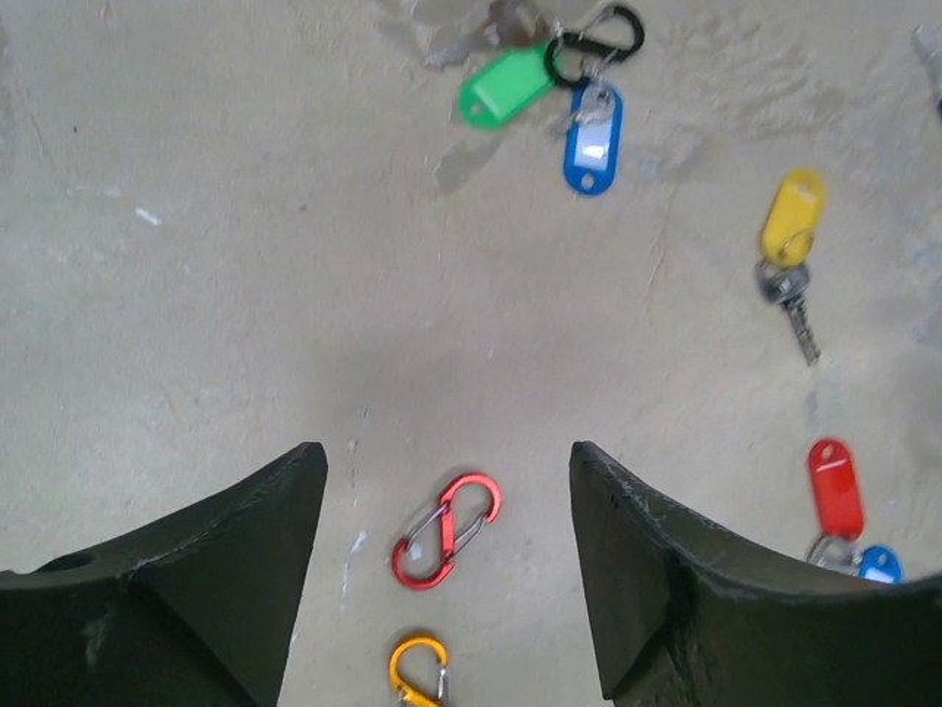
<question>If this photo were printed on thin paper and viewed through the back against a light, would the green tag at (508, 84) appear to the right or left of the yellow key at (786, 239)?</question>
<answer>right</answer>
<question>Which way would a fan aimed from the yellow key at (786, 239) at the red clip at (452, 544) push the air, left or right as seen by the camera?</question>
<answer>left</answer>
